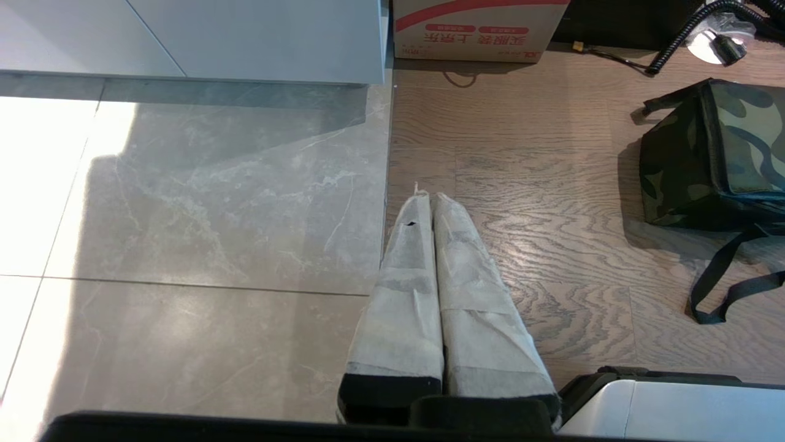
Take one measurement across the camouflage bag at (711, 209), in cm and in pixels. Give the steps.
True size: about 40.2 cm
Edges: (711, 78), (711, 323)
Size in the image = 323 - 78 = 245 px
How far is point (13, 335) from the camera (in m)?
0.68
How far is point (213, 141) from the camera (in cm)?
77.7
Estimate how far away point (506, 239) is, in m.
0.71
